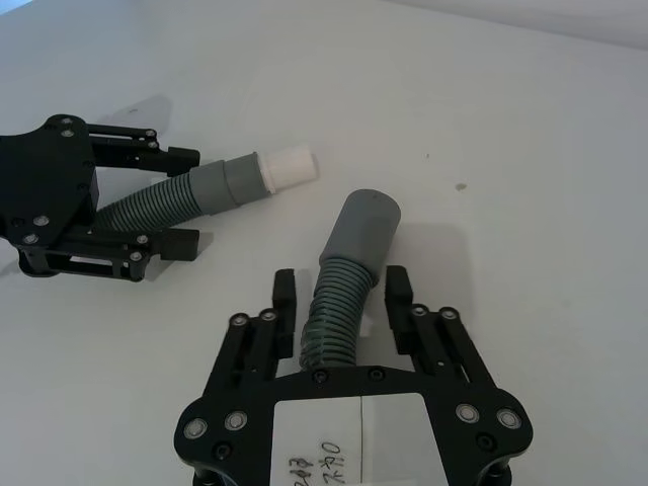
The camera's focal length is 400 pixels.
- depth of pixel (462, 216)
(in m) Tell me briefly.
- Pixel (462, 216) lies at roughly 0.182 metres from the camera.
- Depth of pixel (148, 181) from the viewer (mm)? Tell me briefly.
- Pixel (148, 181) has a depth from the camera of 238 millimetres.
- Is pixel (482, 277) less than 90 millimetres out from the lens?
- Nope.
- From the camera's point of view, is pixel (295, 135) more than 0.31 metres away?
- Nope.
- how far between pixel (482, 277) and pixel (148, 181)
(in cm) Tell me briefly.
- The distance of pixel (482, 277) from pixel (148, 181) is about 19.4 centimetres.
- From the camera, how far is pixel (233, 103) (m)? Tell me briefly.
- Pixel (233, 103) lies at roughly 0.262 metres from the camera.
